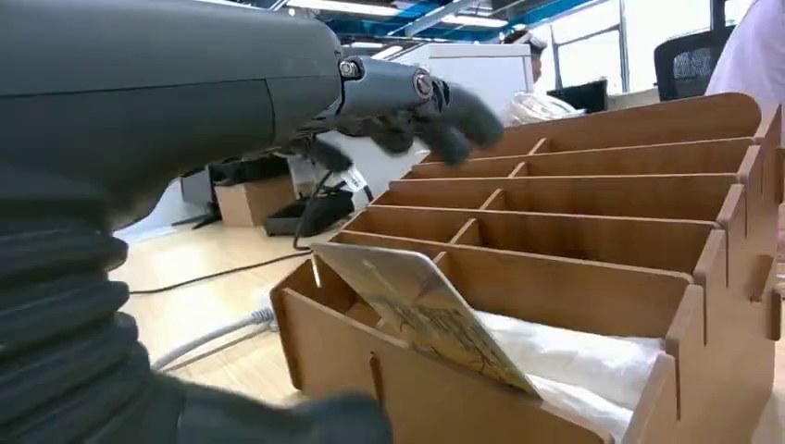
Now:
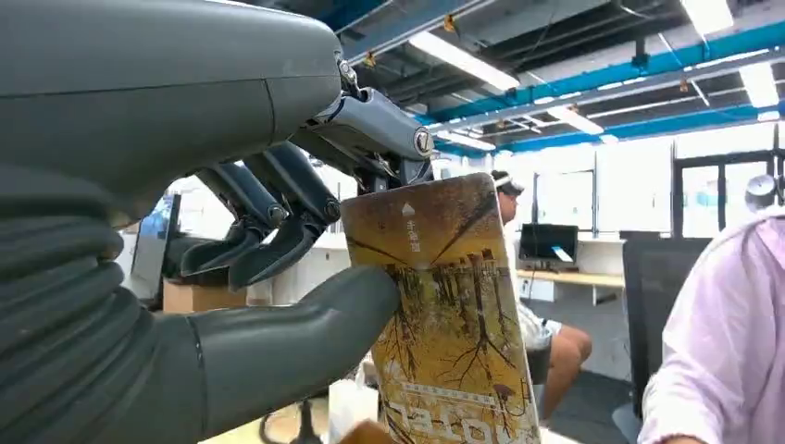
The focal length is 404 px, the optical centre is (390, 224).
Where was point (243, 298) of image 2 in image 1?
[291, 189]
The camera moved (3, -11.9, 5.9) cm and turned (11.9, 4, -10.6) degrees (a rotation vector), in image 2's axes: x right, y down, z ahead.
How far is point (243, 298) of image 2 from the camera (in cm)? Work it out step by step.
Match in image 1: (291, 189)
Lens distortion: small
Corrected for the turn = (291, 189) rotated by (-11.9, -4, 10.6) degrees = (261, 252)
Parallax in y = 252 - 298 = -46 px
Pixels from centre = 252 - 224 = 28 px
Depth = (focal length × move down - pixels from centre × move ahead) / parallax = (404 × (-11.9) - 28 × 5.9) / (-46) = (-4807.6 - 165.2) / (-46) = -4972.8 / (-46) = 108.1 cm
